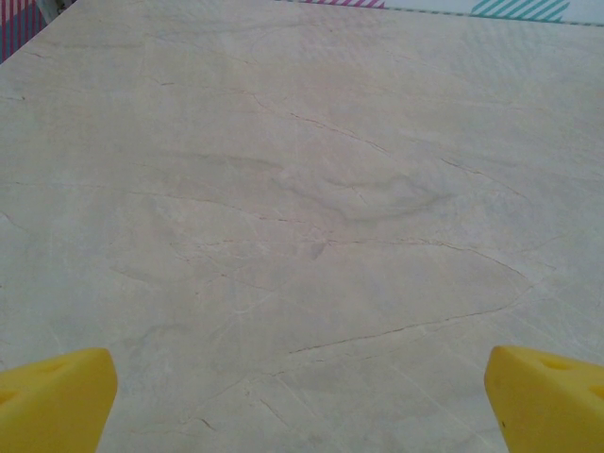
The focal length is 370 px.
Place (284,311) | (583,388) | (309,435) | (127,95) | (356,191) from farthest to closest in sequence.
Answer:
(127,95)
(356,191)
(284,311)
(309,435)
(583,388)

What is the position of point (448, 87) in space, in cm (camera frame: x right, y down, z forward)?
(10.9, -10.1, 26.5)

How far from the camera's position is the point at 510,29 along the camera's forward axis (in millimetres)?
325

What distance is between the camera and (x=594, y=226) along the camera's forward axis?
0.638 ft

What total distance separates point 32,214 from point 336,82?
204 mm

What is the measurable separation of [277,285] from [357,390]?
5.5cm

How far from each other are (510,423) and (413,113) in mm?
205

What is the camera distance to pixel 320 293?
6.53 inches

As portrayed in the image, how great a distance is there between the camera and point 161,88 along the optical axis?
25.2 cm

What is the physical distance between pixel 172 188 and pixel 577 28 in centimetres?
37.7

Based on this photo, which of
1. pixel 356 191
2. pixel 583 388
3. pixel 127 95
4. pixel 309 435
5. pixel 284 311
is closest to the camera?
pixel 583 388

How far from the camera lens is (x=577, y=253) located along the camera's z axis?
0.183 meters

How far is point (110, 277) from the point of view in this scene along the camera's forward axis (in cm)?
16.7

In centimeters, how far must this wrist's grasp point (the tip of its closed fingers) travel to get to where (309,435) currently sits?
5.6

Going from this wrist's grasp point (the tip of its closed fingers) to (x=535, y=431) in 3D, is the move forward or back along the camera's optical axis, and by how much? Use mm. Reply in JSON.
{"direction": "back", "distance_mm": 17}

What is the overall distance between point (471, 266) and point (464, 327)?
0.106 ft

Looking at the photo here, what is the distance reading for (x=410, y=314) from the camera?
0.161 m

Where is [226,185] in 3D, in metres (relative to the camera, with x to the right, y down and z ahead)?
(-0.039, -0.023, 0.203)

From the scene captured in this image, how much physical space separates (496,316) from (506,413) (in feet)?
0.281

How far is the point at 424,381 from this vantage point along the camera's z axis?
14.4 cm

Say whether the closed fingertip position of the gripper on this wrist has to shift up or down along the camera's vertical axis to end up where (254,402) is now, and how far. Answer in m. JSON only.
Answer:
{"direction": "down", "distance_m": 0.030}

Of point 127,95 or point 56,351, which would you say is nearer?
point 56,351

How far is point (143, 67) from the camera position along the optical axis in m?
0.268

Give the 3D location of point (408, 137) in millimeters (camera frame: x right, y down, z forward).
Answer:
(70, -57, 233)

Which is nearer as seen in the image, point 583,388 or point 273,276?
point 583,388

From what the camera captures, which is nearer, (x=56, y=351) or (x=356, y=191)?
(x=56, y=351)

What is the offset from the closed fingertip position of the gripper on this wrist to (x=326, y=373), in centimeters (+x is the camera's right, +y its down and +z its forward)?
(1.1, 2.2, 5.3)
